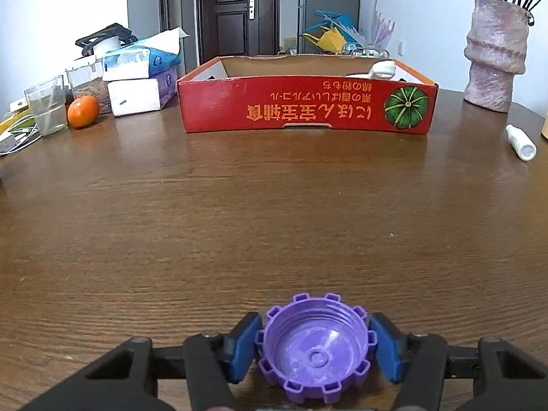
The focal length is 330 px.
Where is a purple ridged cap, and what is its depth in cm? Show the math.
Location: (315, 344)
Endpoints: (259, 348), (373, 348)
Span in pixels = 373 − 259 = 114 px
Real span ≈ 4.8 cm
Depth = focal length × real span / span in pixels = 330 × 4.8 / 114 = 13.9 cm
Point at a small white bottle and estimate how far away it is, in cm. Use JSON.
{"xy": [521, 145], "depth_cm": 36.9}
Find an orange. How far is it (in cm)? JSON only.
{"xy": [84, 109], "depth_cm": 43.7}
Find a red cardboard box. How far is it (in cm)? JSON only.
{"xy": [230, 93], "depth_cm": 36.1}
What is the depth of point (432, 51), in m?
1.322
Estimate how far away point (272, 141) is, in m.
0.368
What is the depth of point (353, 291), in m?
0.197
